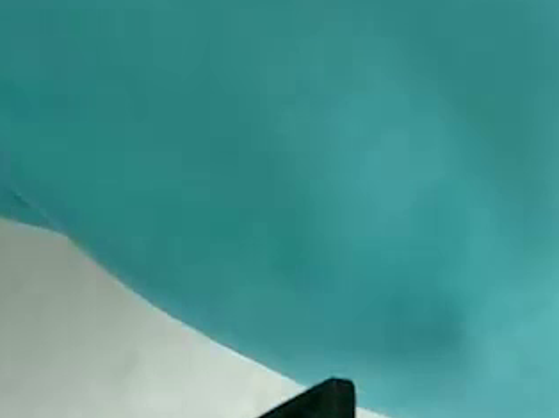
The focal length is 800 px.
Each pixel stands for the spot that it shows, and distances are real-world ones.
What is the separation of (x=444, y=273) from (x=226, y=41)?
0.214 feet

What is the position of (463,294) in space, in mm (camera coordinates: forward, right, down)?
(168, 39, 18)

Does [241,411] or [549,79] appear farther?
[241,411]

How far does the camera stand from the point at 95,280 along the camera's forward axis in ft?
0.613

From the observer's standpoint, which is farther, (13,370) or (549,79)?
(13,370)

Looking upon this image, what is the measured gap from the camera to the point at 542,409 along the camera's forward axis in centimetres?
17.0

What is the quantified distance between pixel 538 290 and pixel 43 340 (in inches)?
4.41

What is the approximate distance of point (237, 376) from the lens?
0.613 ft

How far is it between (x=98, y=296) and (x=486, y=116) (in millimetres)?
94

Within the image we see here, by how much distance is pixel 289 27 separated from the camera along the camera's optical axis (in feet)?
0.551

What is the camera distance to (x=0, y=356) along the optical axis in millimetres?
193

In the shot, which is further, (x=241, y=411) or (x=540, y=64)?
(x=241, y=411)

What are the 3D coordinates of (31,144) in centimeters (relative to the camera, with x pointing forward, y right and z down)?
(17.6, -5.0, -1.3)

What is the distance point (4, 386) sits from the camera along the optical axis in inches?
7.66

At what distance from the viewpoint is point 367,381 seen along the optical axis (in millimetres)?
175

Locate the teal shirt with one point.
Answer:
(397, 134)

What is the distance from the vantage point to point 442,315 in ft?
0.555

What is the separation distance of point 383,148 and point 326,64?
2.0 cm
